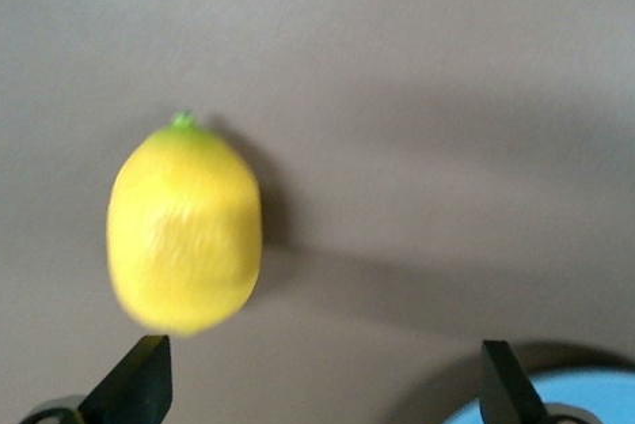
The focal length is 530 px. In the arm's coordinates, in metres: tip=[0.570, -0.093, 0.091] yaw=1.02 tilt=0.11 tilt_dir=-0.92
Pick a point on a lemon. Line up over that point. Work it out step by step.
Lemon: at (183, 228)
Spot straight below the gripper: (346, 256)
Offset right in the picture ≈ -0.055 m
Offset up in the picture ≈ 0.034 m
Picture right, in the arm's axes = (cos(yaw), sin(yaw)) = (cos(1.02), sin(1.02)) = (0.523, 0.852)
Picture up, in the arm's axes = (-sin(yaw), cos(yaw)) = (-0.852, 0.523)
Move = offset right · picture right + offset up · picture up = -0.055 · (0.523, 0.852) + 0.034 · (-0.852, 0.523) = (-0.058, -0.029) m
Goal = tip + move = (0.570, -0.093) + (-0.058, -0.029) = (0.512, -0.122) m
Distance to move = √((-0.058)² + (-0.029)²) = 0.065 m
Lined up already (within 0.02 m)? 0.065 ≥ 0.02, so no
